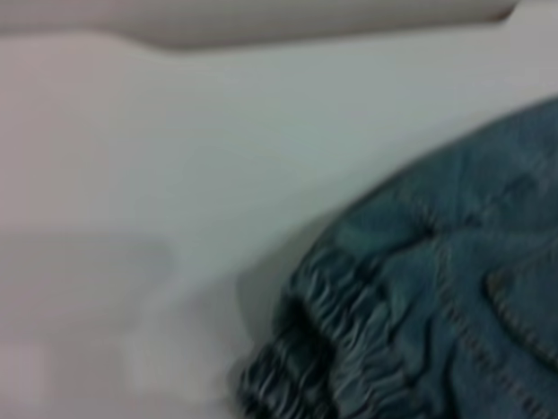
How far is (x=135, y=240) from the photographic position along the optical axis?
0.910ft

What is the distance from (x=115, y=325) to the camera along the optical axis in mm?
254

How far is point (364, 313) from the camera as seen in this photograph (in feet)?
0.931

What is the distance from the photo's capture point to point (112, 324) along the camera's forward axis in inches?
10.01

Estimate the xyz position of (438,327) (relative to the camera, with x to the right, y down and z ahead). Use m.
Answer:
(0.087, 0.064, 0.301)

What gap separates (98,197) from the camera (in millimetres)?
282

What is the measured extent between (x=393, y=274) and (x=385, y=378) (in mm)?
60

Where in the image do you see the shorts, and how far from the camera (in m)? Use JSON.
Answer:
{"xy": [478, 266], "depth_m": 0.333}

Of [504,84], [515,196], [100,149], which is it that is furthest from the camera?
[504,84]

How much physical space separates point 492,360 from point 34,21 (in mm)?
319

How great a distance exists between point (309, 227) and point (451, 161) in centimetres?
12.0

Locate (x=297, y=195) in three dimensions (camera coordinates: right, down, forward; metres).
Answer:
(0.011, -0.009, 0.324)

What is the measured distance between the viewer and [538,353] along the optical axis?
315mm

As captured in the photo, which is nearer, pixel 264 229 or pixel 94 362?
pixel 94 362

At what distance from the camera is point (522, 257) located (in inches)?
13.74

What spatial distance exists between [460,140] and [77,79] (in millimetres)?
255

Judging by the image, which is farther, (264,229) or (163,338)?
(264,229)

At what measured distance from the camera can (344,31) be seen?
43.7 centimetres
